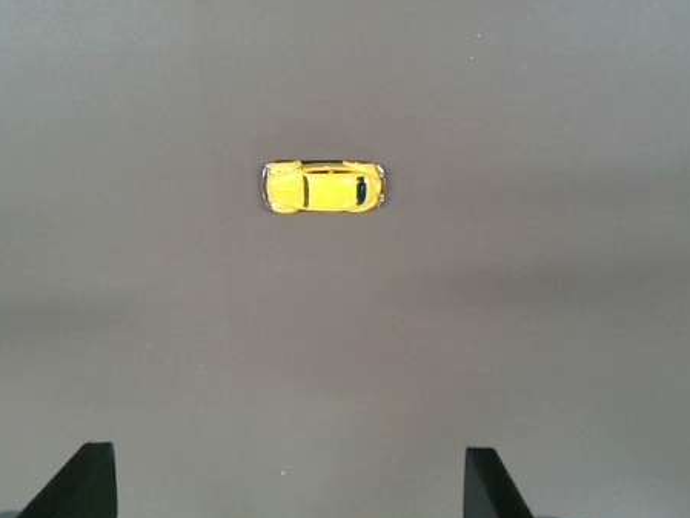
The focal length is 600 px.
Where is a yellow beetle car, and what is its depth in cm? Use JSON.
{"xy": [323, 186], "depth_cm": 52.8}
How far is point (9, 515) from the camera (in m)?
0.674
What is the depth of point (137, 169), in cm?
56.0
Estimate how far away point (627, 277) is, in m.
0.594
